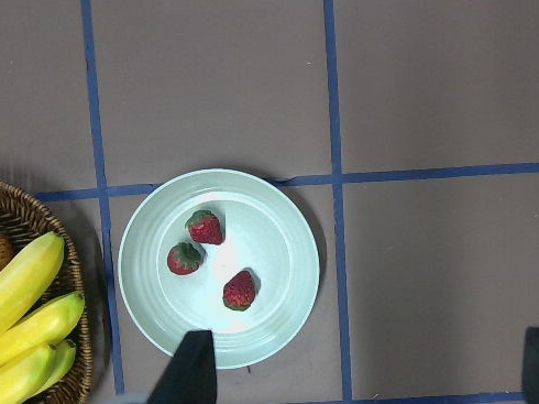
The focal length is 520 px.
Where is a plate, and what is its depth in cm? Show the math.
Pixel: (147, 284)
Endpoints: (123, 239), (317, 295)
Span in the image = sqrt((317 - 123)^2 + (295 - 239)^2) = 202 px
Actual span: about 19.7 cm
Depth = focal length * actual span / span in the image = 520 * 19.7 / 202 = 50.7 cm
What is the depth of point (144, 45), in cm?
50.5
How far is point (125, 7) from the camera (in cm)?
50.1
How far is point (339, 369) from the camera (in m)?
0.535
